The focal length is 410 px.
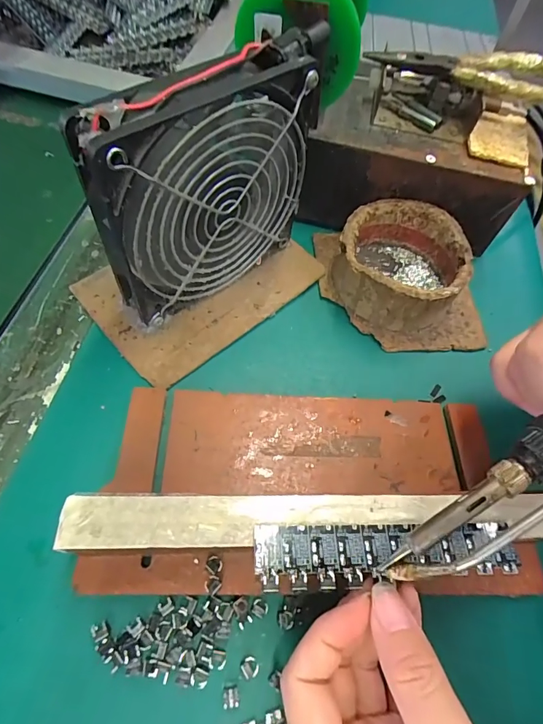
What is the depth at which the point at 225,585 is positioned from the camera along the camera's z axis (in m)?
0.182

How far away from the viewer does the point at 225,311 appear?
264mm

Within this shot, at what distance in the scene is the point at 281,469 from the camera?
8.39 inches

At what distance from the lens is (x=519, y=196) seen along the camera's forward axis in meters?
0.266

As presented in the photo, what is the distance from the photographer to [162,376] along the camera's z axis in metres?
0.238

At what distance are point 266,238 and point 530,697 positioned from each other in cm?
27.0

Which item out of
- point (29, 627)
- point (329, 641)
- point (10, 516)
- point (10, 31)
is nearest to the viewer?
point (329, 641)

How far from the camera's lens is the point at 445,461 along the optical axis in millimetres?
224

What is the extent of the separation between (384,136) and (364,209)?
4.8 centimetres

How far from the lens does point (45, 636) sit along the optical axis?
174mm

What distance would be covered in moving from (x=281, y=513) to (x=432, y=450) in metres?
0.102

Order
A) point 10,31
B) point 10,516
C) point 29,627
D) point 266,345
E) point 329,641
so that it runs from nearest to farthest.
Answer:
point 329,641 < point 29,627 < point 10,516 < point 266,345 < point 10,31

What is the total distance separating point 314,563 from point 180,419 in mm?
102

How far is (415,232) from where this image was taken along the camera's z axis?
296 millimetres

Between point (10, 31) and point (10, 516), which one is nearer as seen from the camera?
point (10, 516)

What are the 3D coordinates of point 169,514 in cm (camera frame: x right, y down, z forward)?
(-4.1, 6.2, 16.6)

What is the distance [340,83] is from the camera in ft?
0.779

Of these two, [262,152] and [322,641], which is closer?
[322,641]

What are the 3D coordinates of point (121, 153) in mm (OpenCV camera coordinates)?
(-57, -79, 155)

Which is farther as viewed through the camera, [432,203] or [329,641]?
[432,203]

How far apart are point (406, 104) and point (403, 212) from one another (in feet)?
0.231

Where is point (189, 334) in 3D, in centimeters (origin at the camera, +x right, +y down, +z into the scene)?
(-5.1, -1.7, 25.4)
